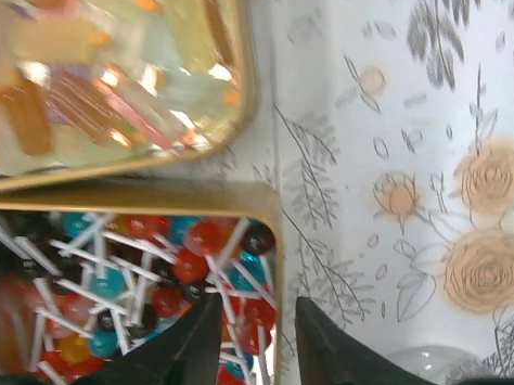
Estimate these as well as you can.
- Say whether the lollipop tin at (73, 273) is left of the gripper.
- Yes
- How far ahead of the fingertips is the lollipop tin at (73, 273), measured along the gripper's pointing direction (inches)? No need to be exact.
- 1 inch
